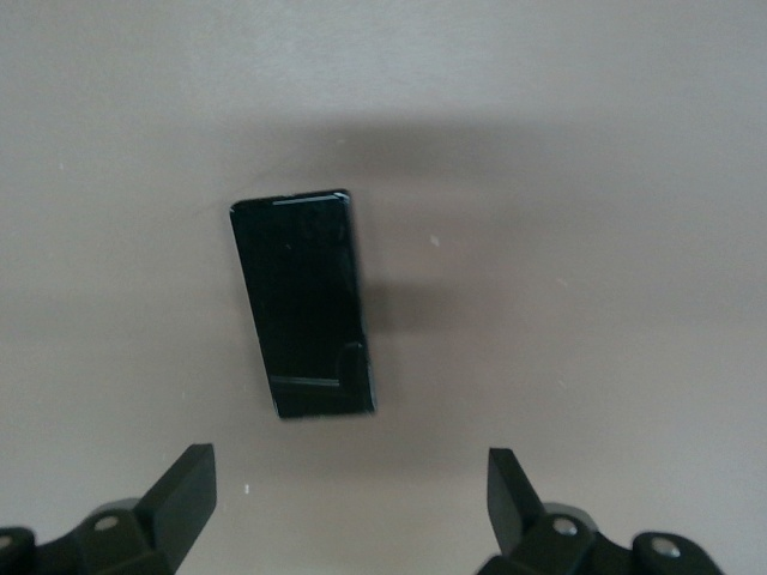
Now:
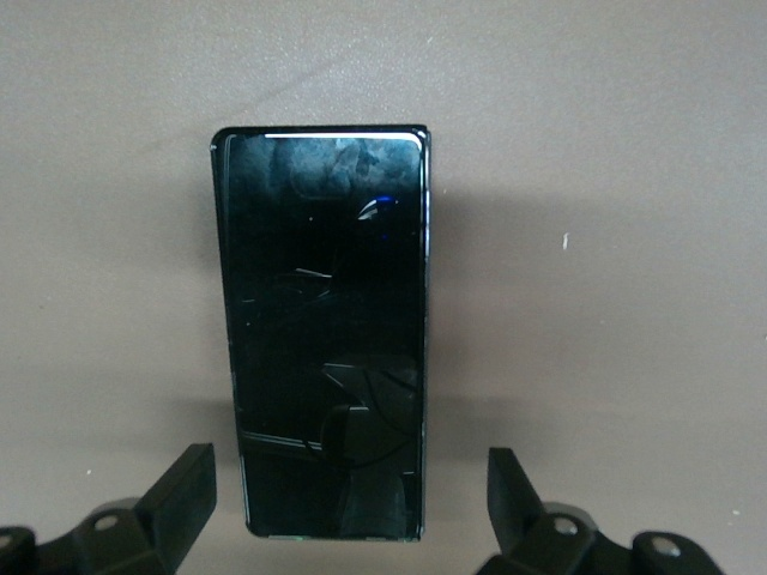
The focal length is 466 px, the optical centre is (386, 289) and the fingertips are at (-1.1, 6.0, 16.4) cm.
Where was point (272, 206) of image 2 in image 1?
[267, 243]
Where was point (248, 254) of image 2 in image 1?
[258, 273]
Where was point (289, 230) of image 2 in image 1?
[278, 255]
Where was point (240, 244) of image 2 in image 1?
[253, 268]
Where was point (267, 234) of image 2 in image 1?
[266, 258]
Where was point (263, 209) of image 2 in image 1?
[262, 244]
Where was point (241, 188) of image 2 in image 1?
[248, 235]
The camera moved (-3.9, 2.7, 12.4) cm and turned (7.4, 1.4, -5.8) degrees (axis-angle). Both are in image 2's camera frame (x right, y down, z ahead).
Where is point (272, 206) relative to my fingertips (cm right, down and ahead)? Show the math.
In image 1: (267, 243)
Lens distortion: small
With the camera's turn undone = (267, 243) rotated by (-7.4, -1.4, 5.8) degrees = (258, 291)
Shift in y = 291 - 206 = 85 px
Pixels from centre = 291 - 289 = 2 px
Depth = (focal length * move down - pixels from centre * move ahead) / shift = (466 * 2.7 - 2 * 12.4) / 85 = (1258.2 - 24.8) / 85 = 1233.4 / 85 = 14.5 cm
Right of the camera = (x - centre x) * depth / focal length = (272 - 386) * 14.5 / 466 = -3.5 cm
Down from the camera = (y - centre y) * depth / focal length = (206 - 289) * 14.5 / 466 = -2.6 cm
Offset = (right, down, depth) - fingertips = (-3.5, -2.6, 14.5) - (-1.1, 6.0, 16.4) = (-2.4, -8.6, -1.9) cm
If I closed now, would that point be between the fingertips? no
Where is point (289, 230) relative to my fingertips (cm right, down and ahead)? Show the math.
In image 1: (278, 255)
Lens distortion: small
With the camera's turn undone = (278, 255) rotated by (-7.4, -1.4, 5.8) degrees = (267, 304)
Shift in y = 304 - 230 = 74 px
Pixels from centre = 304 - 289 = 15 px
Depth = (focal length * move down - pixels from centre * move ahead) / shift = (466 * 2.7 - 15 * 12.4) / 74 = (1258.2 - 186) / 74 = 1072.2 / 74 = 14.5 cm
Right of the camera = (x - centre x) * depth / focal length = (289 - 386) * 14.5 / 466 = -3.0 cm
Down from the camera = (y - centre y) * depth / focal length = (230 - 289) * 14.5 / 466 = -1.8 cm
Offset = (right, down, depth) - fingertips = (-3.0, -1.8, 14.5) - (-1.1, 6.0, 16.4) = (-1.9, -7.8, -1.9) cm
If I closed now, would that point be between the fingertips? no
